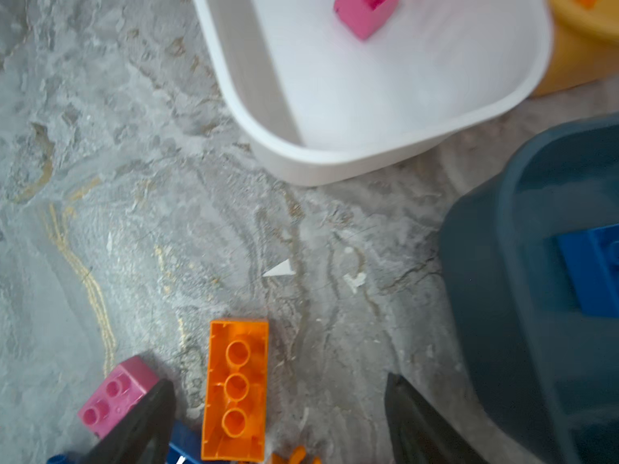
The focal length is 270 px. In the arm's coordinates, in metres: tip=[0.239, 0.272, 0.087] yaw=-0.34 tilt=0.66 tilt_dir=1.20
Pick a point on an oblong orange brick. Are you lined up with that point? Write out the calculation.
Oblong orange brick: pixel (235, 390)
Where the gripper would land if lowered straight down: (271, 358)
Gap right in the picture ≈ -0.019 m
Gap up in the picture ≈ -0.015 m
Picture right, in the arm's axes = (cos(yaw), sin(yaw)) = (cos(-0.34), sin(-0.34)) = (0.943, -0.333)
Picture up, in the arm's axes = (-sin(yaw), cos(yaw)) = (0.333, 0.943)
Move = gap right * picture right + gap up * picture up = -0.019 * (0.943, -0.333) + (-0.015) * (0.333, 0.943) = (-0.023, -0.008) m
Goal = tip + move = (0.239, 0.272) + (-0.023, -0.008) = (0.216, 0.264) m
Length of the move = sqrt((-0.023)^2 + (-0.008)^2) = 0.024 m
Lined up (within 0.02 m)? 0.024 >= 0.02, so no
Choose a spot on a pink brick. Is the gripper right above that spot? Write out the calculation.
Pink brick: pixel (366, 16)
Where the gripper would land if lowered straight down: (271, 358)
Gap right in the picture ≈ 0.063 m
Gap up in the picture ≈ 0.202 m
Picture right, in the arm's axes = (cos(yaw), sin(yaw)) = (cos(-0.34), sin(-0.34)) = (0.943, -0.333)
Picture up, in the arm's axes = (-sin(yaw), cos(yaw)) = (0.333, 0.943)
Move = gap right * picture right + gap up * picture up = 0.063 * (0.943, -0.333) + 0.202 * (0.333, 0.943) = (0.127, 0.170) m
Goal = tip + move = (0.239, 0.272) + (0.127, 0.170) = (0.366, 0.442) m
Length of the move = sqrt(0.127^2 + 0.170^2) = 0.212 m
Lined up (within 0.02 m)? 0.212 >= 0.02, so no
